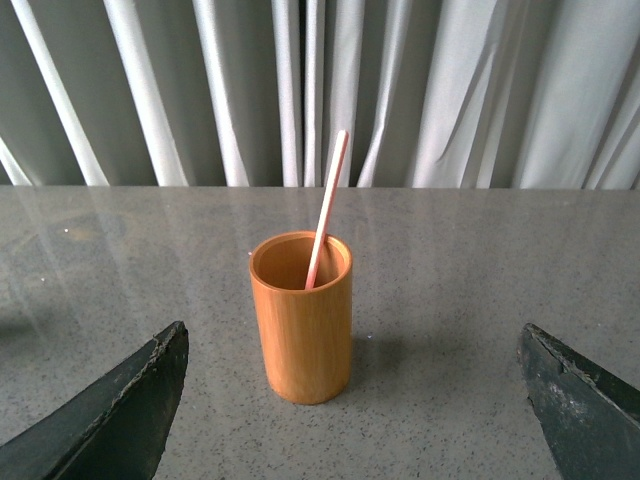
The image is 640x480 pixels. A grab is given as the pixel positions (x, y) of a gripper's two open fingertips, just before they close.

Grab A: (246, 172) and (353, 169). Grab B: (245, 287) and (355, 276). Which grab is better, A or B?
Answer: B

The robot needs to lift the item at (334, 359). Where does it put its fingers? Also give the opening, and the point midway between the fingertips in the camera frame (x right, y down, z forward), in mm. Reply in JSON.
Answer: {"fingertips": [[247, 266], [356, 263]], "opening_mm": 90, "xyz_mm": [-15, 17, 329]}

